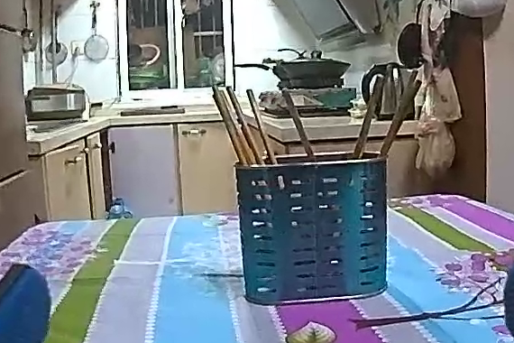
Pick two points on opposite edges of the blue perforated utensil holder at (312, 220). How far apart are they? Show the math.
Actual size ≈ 14.2 cm
Edges: (241, 235), (386, 226)
Apparent size = √((386 - 241)² + (235 - 226)²) = 145 px
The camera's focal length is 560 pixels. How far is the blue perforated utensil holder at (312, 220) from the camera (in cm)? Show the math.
Distance = focal length × actual size / apparent size = 560 × 14.2 / 145 = 54.8 cm
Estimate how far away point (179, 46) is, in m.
3.735
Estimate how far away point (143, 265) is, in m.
0.648
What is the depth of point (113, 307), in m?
0.513
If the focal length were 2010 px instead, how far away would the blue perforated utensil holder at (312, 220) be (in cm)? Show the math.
Distance = focal length × actual size / apparent size = 2010 × 14.2 / 145 = 196.8 cm
